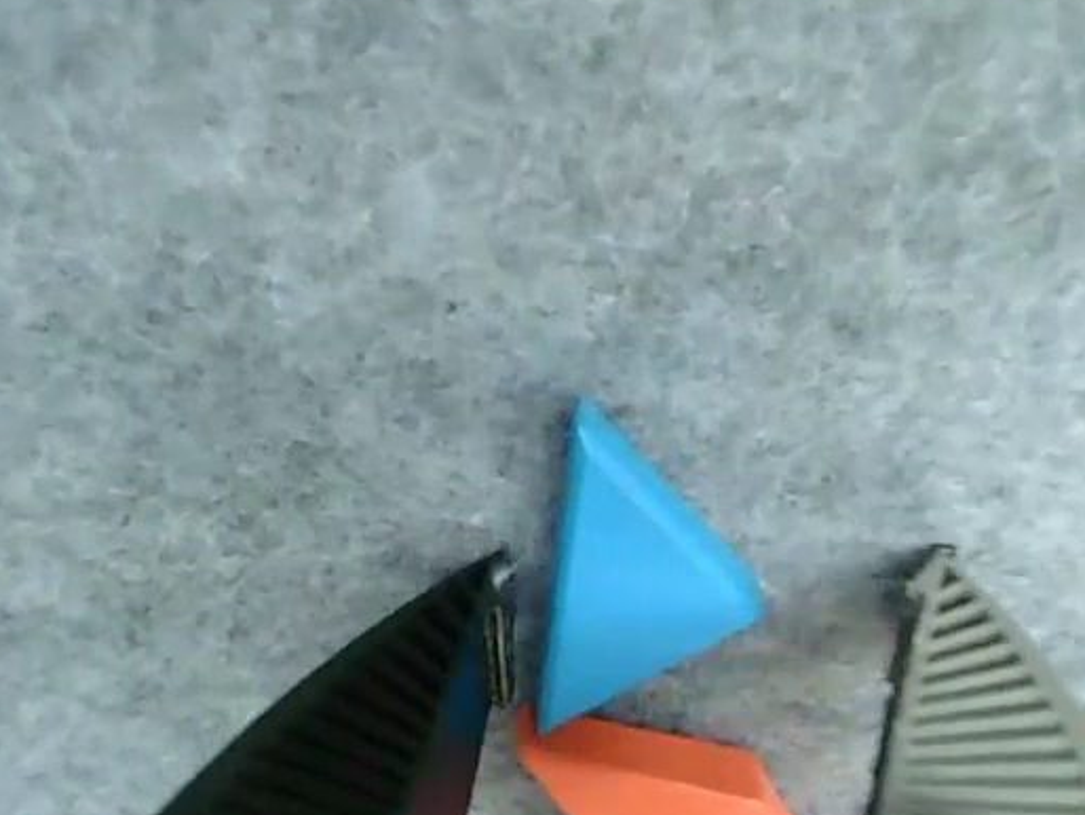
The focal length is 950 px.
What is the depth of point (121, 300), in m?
0.10
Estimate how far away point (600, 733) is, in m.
0.13
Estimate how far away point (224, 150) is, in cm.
9.2
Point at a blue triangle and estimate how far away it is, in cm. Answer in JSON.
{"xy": [625, 571], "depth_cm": 10.7}
